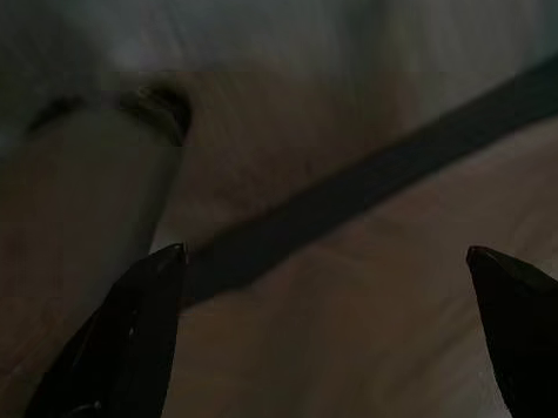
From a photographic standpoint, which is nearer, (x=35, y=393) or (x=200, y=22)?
(x=35, y=393)

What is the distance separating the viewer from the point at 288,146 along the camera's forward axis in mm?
586

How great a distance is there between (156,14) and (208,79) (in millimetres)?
85

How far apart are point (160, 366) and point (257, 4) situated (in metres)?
0.486

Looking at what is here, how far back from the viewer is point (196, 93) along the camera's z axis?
1.760ft

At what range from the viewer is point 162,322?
0.094m

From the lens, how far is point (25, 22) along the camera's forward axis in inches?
18.83

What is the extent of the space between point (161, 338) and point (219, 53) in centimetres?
47.5

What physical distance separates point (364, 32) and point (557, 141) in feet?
0.812

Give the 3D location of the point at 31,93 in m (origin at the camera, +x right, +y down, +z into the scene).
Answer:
(-0.259, -0.121, 0.499)

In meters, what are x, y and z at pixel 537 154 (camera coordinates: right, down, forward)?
(0.223, -0.047, 0.403)

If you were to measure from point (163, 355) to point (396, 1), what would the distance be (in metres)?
0.532

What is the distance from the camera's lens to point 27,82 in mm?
495

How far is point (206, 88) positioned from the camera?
537mm

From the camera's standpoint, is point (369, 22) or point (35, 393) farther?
point (369, 22)

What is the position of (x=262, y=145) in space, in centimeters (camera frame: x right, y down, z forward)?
(-2.0, -7.8, 58.0)

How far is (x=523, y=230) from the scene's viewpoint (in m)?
0.333

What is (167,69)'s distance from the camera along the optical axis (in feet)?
1.703

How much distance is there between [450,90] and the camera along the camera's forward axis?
0.590 m

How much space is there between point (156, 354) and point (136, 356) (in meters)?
0.011
